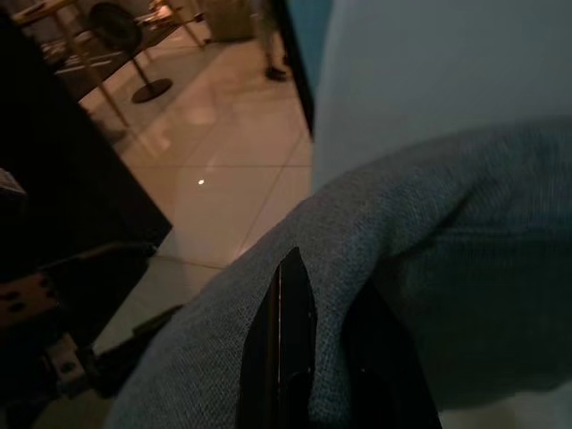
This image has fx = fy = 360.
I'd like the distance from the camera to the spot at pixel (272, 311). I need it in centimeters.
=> It's about 8.0 cm away.
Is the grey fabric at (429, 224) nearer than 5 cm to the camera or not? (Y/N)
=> N
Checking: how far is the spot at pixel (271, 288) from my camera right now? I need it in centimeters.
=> Maybe 8.7 cm.
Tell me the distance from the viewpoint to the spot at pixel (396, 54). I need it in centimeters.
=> 36.0 cm.
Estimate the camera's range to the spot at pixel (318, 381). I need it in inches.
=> Close to 2.6 in.
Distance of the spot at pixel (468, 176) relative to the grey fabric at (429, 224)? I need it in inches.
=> 0.9 in or so.
